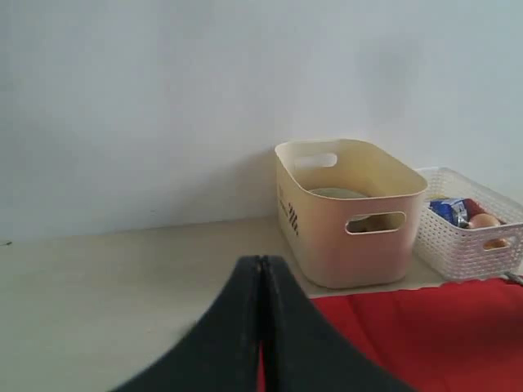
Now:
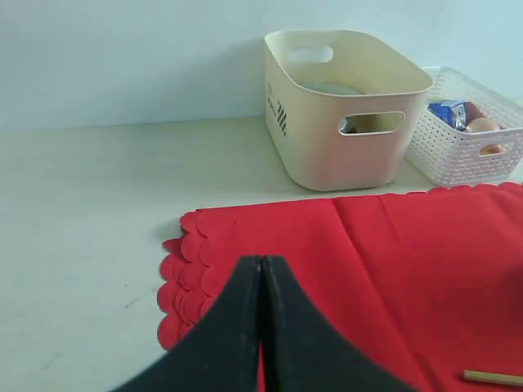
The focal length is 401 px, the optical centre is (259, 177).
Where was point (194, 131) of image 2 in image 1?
[213, 233]
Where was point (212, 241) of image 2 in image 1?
hidden
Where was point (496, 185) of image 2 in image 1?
[506, 279]
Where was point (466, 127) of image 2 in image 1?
[468, 223]
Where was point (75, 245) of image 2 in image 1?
[101, 349]
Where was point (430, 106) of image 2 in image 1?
[431, 204]
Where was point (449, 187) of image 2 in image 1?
[459, 281]
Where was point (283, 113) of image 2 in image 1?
[294, 214]
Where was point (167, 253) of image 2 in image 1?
hidden
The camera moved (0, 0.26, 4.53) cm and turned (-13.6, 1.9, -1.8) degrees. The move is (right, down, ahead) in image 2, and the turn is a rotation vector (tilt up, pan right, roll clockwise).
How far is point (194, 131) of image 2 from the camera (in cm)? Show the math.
Match in image 1: (213, 233)
Lens distortion: small
Without the rotation = (213, 233) rotated by (13.6, -1.9, 1.8) degrees = (199, 136)
Shift in x = 199 - 194 = 5 px, too small to triangulate
Depth ~ 64.2 cm
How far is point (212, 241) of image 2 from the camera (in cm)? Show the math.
Match in image 1: hidden, so can't triangulate
Depth ~ 43.3 cm
